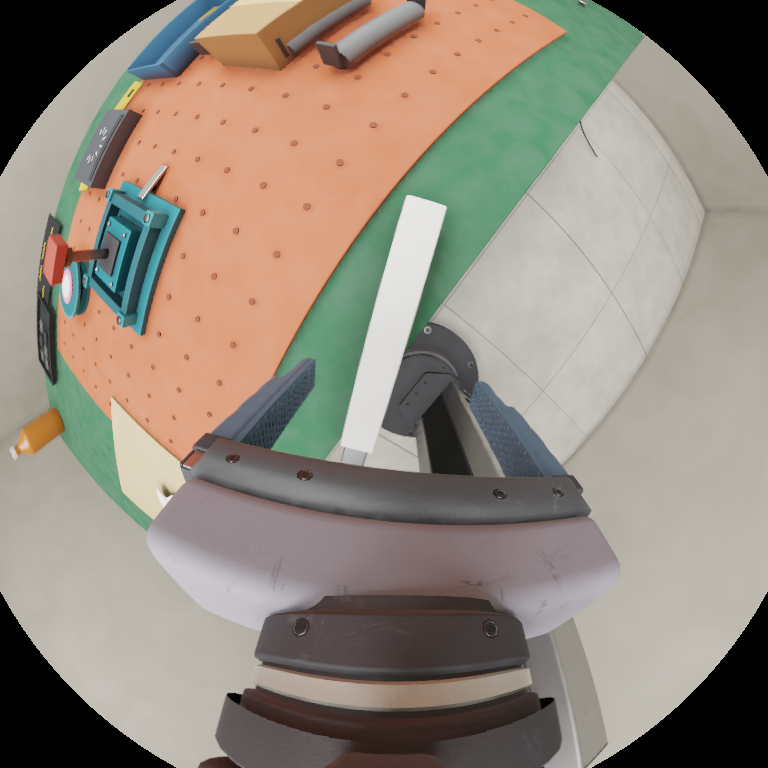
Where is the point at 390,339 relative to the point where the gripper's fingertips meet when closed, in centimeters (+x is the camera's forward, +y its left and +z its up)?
(0.8, 0.3, 3.7)

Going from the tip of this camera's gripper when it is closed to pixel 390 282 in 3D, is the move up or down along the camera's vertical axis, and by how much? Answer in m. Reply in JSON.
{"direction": "up", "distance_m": 0.080}

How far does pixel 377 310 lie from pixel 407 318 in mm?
25

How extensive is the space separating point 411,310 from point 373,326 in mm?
34

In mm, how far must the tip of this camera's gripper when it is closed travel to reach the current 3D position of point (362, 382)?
36

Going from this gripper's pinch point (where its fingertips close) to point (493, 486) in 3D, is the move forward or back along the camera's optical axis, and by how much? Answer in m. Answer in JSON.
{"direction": "back", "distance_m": 0.135}

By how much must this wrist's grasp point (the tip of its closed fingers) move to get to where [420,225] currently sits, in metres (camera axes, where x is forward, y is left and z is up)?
(-0.028, -0.020, 0.125)

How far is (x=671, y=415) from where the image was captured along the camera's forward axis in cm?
67.6

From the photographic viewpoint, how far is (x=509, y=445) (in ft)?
0.437

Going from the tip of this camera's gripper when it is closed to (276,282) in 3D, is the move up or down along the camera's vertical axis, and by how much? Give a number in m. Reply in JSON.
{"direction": "up", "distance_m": 0.101}

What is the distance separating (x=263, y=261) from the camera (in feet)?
0.745

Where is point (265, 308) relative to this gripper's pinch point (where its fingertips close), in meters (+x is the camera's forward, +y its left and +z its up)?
(0.037, 0.131, 0.078)

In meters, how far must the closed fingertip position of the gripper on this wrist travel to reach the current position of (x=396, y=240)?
0.115

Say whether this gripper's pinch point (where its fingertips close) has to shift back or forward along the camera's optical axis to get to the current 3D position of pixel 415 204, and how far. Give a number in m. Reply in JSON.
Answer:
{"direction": "back", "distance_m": 0.034}

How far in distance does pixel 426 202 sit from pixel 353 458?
25.9 cm

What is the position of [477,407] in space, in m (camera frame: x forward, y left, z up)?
(0.191, -0.071, -0.018)

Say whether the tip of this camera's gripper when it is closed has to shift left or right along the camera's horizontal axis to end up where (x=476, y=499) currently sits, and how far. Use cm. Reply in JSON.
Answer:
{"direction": "right", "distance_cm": 1.8}

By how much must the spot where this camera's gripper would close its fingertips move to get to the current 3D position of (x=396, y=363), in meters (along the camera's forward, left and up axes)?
(0.016, -0.002, 0.017)

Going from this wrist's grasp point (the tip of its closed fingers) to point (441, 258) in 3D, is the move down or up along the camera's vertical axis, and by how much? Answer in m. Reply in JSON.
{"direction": "up", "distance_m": 0.120}

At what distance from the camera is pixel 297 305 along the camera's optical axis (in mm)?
244
